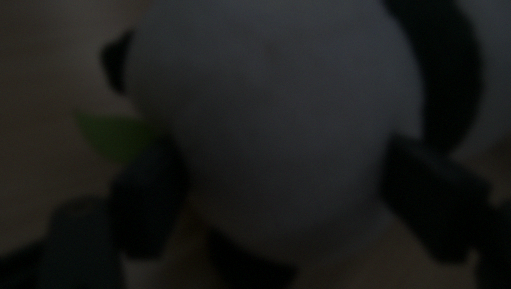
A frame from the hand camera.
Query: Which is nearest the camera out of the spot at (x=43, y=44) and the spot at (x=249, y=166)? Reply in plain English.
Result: Pretty sure it's the spot at (x=249, y=166).
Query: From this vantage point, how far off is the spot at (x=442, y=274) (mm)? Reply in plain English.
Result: Looks like 158 mm.
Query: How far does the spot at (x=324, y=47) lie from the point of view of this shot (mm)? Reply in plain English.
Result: It's about 86 mm away.
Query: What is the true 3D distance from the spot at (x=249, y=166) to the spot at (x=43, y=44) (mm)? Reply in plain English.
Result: About 210 mm.
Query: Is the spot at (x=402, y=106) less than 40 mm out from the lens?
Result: No
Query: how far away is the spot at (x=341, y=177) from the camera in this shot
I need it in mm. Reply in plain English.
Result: Somewhere near 84 mm.
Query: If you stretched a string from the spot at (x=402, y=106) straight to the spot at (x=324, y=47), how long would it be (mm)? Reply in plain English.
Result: Around 33 mm, point to point.
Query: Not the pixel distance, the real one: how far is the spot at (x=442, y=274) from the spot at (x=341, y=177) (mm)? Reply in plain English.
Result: About 132 mm, straight-line.
